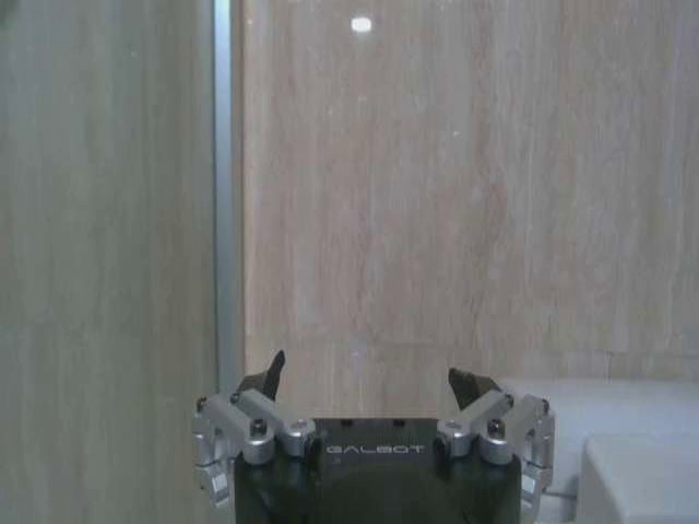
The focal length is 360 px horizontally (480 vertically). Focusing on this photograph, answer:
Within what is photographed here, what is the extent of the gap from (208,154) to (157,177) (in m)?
0.087

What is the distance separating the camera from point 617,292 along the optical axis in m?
0.555

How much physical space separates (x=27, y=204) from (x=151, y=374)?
294 mm

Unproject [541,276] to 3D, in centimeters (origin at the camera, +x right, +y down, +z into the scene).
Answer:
(29.9, 1.0, 55.7)

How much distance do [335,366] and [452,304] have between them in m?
0.200

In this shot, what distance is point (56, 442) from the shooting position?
59.9 cm

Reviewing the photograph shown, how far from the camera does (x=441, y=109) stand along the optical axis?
0.550m

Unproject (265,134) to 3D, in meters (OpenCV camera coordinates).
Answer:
(-0.135, -0.159, 0.566)

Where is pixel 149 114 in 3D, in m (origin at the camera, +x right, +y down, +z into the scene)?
(-0.311, -0.179, 0.549)

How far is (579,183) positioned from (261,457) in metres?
0.590

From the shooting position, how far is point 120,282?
22.56 inches

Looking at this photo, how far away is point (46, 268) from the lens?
0.587 meters

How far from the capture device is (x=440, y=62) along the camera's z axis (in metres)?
0.545

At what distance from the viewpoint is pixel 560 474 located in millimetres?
385

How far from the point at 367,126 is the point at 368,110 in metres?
0.018

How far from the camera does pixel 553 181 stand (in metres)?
0.550

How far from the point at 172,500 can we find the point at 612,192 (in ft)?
2.585

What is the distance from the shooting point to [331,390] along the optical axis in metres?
0.573
